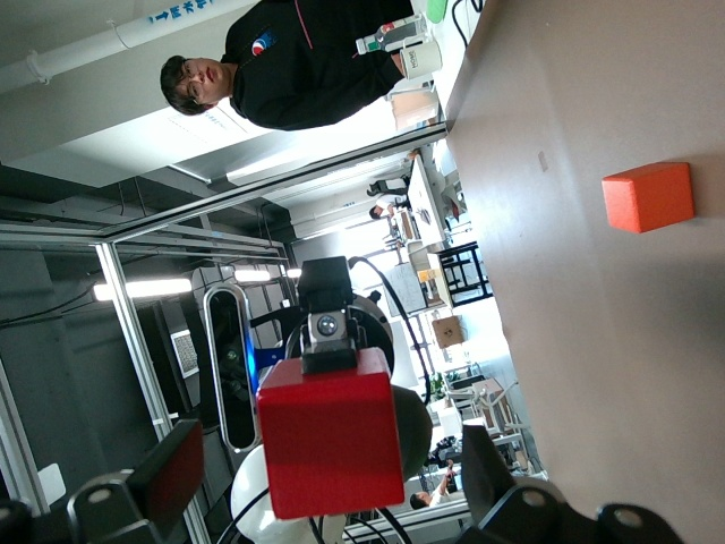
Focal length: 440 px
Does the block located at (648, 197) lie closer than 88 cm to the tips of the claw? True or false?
true

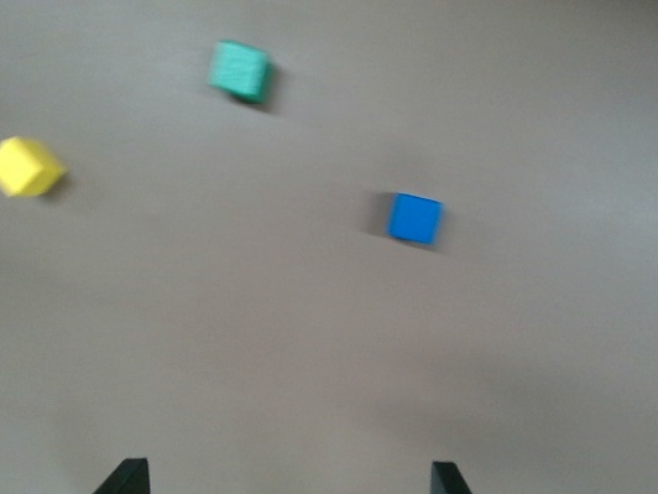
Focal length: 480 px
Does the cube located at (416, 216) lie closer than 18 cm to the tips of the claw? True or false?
false

